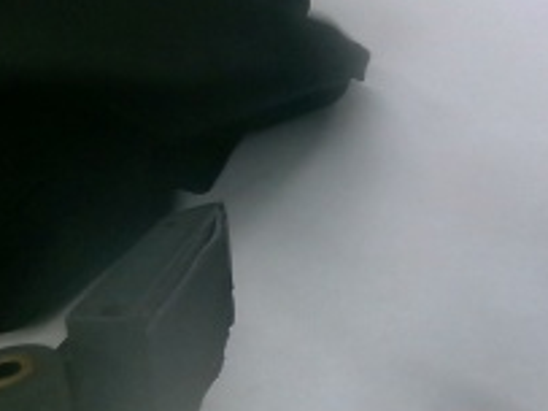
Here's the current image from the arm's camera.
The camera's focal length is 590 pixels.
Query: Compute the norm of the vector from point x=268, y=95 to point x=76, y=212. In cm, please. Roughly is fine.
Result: 6 centimetres
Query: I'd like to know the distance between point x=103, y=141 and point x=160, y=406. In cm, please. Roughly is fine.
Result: 11 centimetres
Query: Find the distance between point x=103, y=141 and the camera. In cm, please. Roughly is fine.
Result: 17 centimetres
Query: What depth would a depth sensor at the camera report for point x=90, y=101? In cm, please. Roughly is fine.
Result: 16 centimetres
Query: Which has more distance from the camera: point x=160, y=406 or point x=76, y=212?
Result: point x=76, y=212
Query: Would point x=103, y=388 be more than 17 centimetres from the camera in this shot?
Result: no
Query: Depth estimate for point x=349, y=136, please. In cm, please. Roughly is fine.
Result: 20 centimetres
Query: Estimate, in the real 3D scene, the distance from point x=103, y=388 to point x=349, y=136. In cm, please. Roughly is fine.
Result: 15 centimetres
